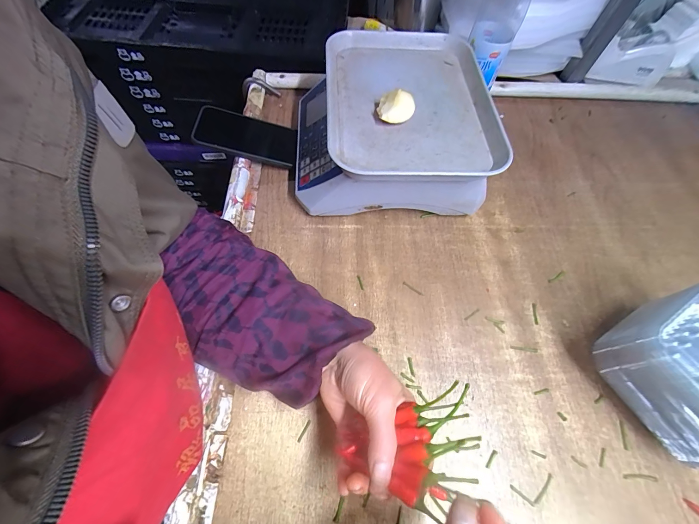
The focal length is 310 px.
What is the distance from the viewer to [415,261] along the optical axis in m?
0.422

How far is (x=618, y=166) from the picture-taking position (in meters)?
0.524

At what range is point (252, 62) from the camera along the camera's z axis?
0.611 metres

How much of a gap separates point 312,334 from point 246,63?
0.589m

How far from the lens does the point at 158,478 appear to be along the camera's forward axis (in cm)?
21.4

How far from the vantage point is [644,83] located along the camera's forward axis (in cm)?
62.3

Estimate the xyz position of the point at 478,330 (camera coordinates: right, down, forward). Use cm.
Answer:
(15.8, 8.3, 38.1)

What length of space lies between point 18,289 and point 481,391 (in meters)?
0.384

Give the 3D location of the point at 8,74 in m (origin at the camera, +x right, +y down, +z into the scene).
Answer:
(-0.132, -0.073, 0.121)

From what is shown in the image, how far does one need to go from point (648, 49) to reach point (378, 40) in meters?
0.536

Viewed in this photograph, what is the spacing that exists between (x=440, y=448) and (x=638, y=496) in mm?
253

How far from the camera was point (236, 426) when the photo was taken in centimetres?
31.7

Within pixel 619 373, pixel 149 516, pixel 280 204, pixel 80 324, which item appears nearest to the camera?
pixel 80 324

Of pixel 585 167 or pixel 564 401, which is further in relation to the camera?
pixel 585 167

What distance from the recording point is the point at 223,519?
0.926 feet

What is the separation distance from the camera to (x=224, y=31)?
654 millimetres

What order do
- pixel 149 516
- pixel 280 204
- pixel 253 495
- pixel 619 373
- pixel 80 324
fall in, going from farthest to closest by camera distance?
1. pixel 280 204
2. pixel 619 373
3. pixel 253 495
4. pixel 149 516
5. pixel 80 324

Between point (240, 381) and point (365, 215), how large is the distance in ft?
0.875

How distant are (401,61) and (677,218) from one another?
19.11 inches

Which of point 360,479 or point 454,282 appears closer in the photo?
point 360,479

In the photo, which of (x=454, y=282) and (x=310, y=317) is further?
(x=454, y=282)

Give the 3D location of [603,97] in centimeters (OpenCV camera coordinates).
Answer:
(49.9, -32.4, 61.5)

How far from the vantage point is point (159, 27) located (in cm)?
65.1
